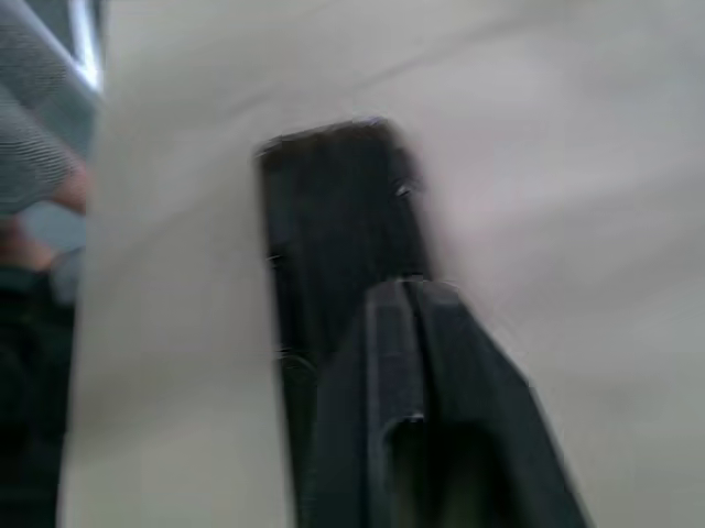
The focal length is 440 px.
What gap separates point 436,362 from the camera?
6.4 cm

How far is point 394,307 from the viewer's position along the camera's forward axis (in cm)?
7.4

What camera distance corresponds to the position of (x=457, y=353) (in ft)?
0.212

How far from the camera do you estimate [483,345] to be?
0.066m

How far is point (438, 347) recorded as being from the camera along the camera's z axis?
0.066 meters

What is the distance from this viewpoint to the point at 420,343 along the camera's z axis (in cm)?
6.8
